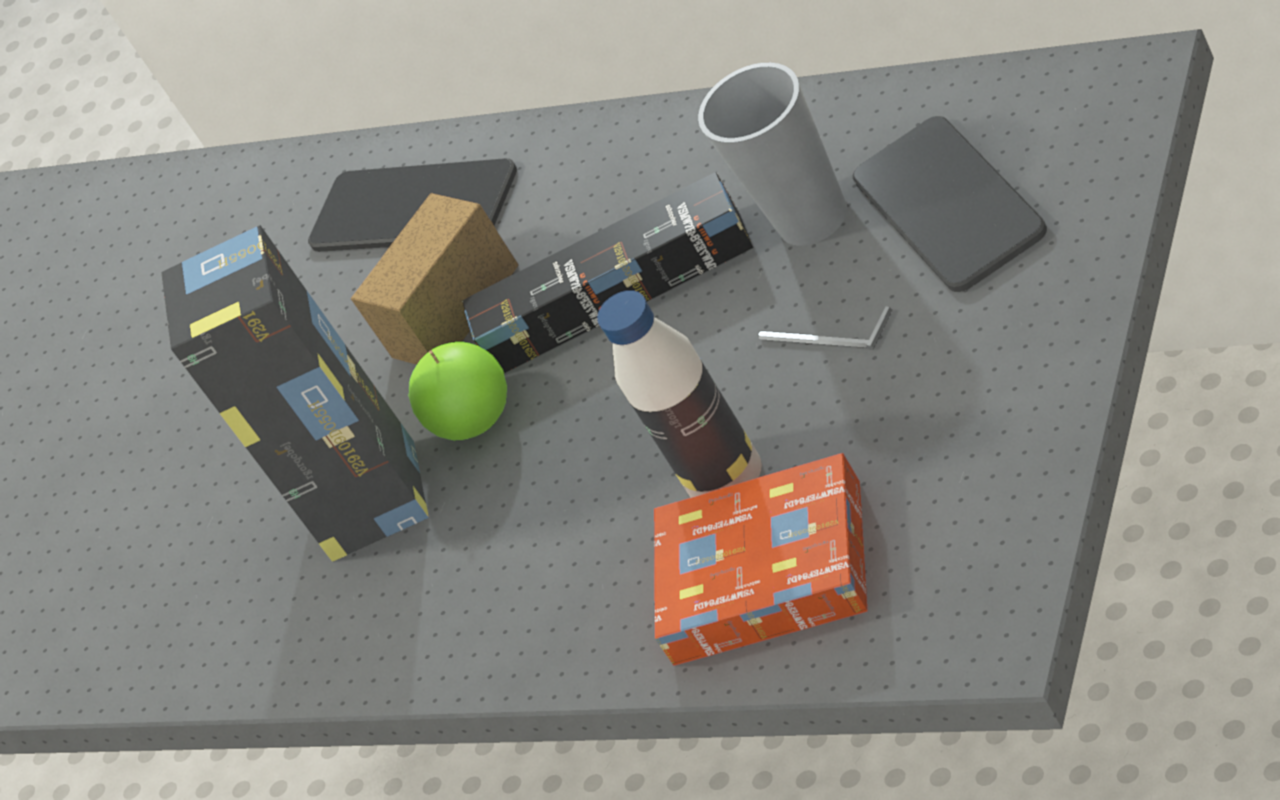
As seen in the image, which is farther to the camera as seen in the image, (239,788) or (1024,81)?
(239,788)

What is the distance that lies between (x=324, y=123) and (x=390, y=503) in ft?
2.78

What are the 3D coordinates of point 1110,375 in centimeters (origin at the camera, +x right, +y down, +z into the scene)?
(27.2, -1.4, 208.8)

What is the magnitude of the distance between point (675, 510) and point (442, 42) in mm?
874

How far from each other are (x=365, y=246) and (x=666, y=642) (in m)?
0.49

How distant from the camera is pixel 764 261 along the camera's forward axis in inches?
89.57

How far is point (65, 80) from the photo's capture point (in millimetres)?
3900

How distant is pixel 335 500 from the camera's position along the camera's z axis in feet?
7.30

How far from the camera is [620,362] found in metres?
2.08

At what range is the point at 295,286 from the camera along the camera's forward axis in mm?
2180

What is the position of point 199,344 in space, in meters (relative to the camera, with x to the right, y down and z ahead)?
(-0.259, -0.033, 2.123)

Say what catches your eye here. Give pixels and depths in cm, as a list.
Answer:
- box (607, 269): 227.4 cm

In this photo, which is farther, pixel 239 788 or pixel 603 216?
pixel 239 788

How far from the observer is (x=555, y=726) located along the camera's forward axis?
6.913ft

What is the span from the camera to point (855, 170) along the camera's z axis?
2.28 metres

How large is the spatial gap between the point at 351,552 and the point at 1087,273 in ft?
1.61

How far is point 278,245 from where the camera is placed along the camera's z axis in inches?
98.12

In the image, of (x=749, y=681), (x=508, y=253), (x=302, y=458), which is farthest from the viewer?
(x=508, y=253)
